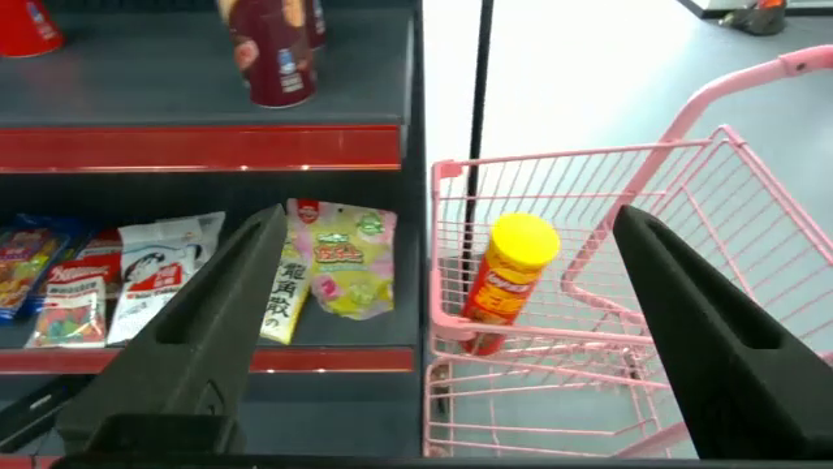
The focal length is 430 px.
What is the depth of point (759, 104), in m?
2.13
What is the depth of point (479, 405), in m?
1.10
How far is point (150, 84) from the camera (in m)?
0.44
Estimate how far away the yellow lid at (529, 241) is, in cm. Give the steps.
Real size ≈ 6.9 cm
Opposite edges: (494, 224), (556, 255)
Size in pixels = √((556 - 494)² + (255 - 224)²) = 69 px
Depth = focal length · real size / size in pixels = 430 · 6.9 / 69 = 43.0 cm
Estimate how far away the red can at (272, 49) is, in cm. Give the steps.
Real size ≈ 6.3 cm
Opposite edges: (234, 56), (307, 43)
Size in pixels = √((307 - 234)² + (56 - 43)²) = 74 px
Depth = focal length · real size / size in pixels = 430 · 6.3 / 74 = 36.6 cm
